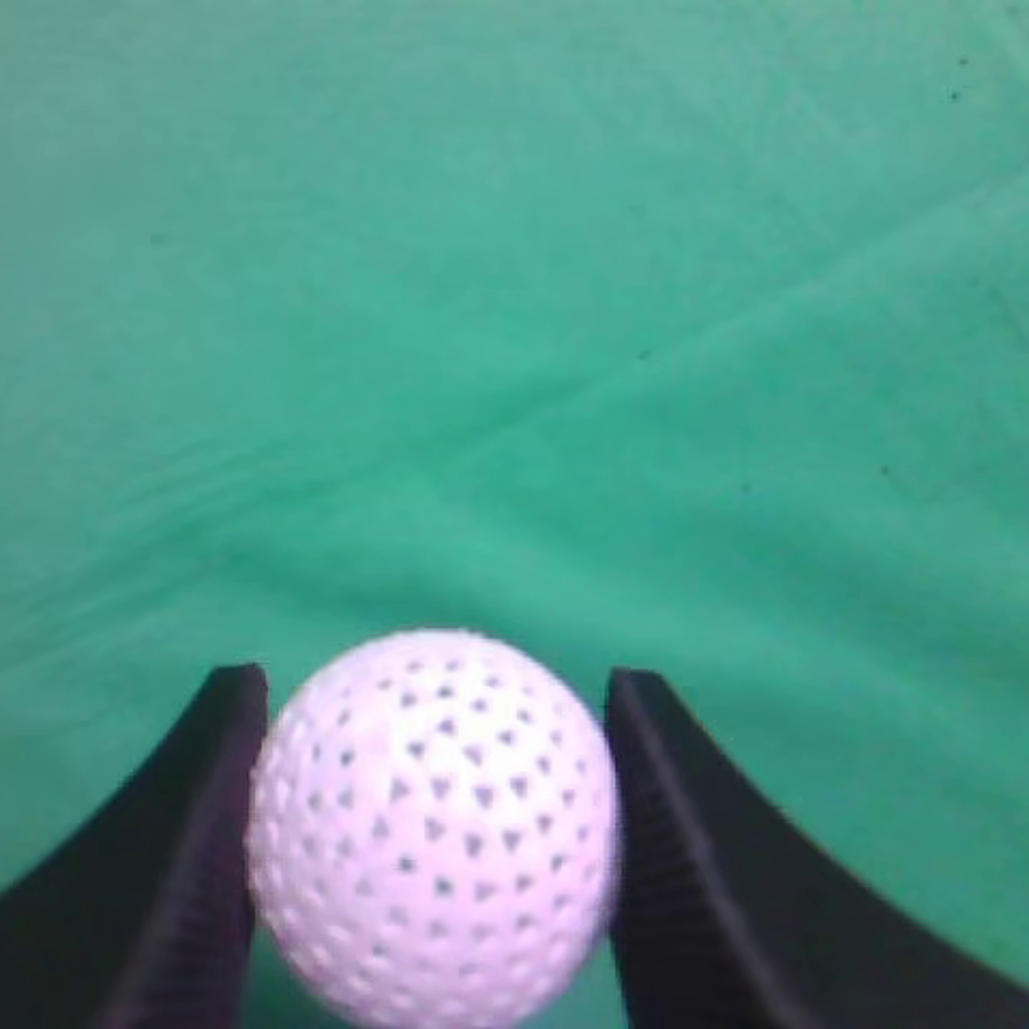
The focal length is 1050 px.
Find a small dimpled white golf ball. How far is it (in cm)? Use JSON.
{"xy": [436, 819], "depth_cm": 9.6}
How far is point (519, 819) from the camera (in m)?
0.097
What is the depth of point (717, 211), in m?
0.211
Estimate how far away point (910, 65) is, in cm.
20.5
